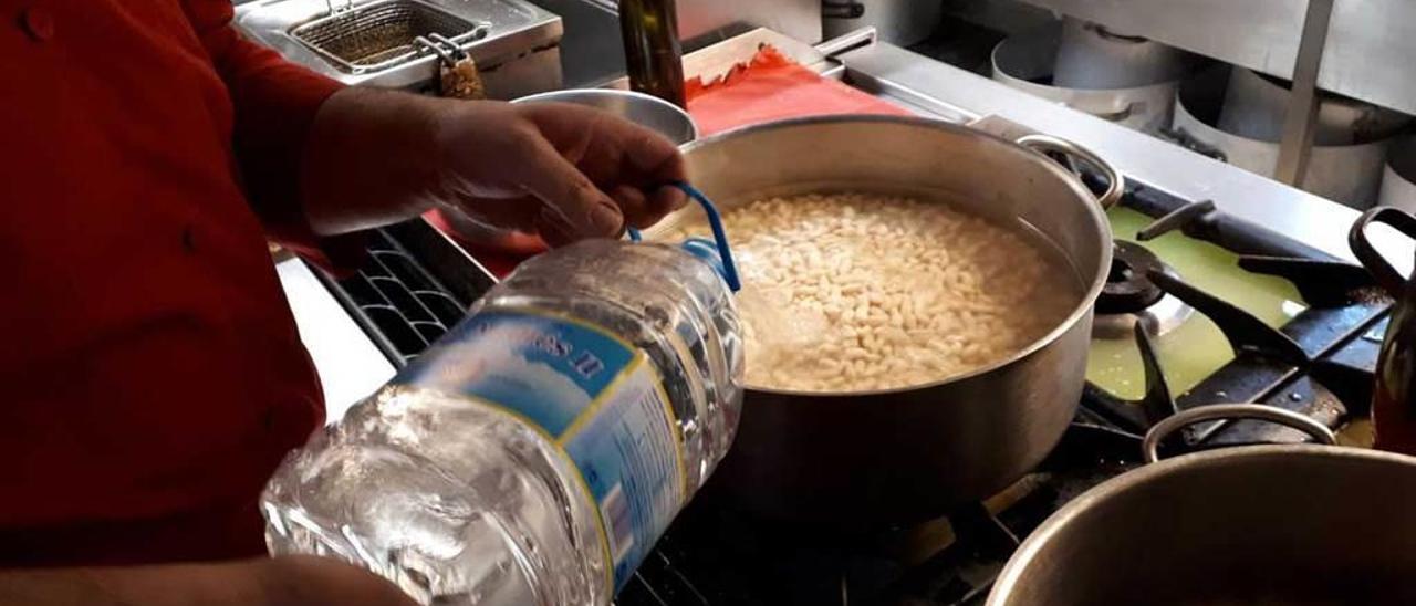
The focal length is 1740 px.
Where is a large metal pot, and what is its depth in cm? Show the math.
Pixel: (925, 418)
Edge pixels: (883, 520), (934, 121)
Size in the image = √((934 - 883)² + (520 - 121)²) = 402 px
Physical size ≈ 30.8 cm
Depth = focal length × physical size / size in the image = 1740 × 30.8 / 402 = 133.3 cm
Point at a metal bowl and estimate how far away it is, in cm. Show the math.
Pixel: (627, 110)
Edge pixels: (513, 101), (697, 126)
Size in the image = √((697 - 513)² + (126 - 101)²) = 186 px
Physical size ≈ 21.7 cm
Depth = focal length × physical size / size in the image = 1740 × 21.7 / 186 = 203.0 cm
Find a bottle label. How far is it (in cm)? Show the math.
Pixel: (575, 413)
Edge pixels: (468, 319), (680, 505)
Size in the image = √((680 - 468)² + (505 - 319)²) = 282 px
Physical size ≈ 18.1 cm
Depth = focal length × physical size / size in the image = 1740 × 18.1 / 282 = 111.7 cm
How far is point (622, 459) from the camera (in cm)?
110.1
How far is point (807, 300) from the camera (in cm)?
160.0
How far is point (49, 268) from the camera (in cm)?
124.8
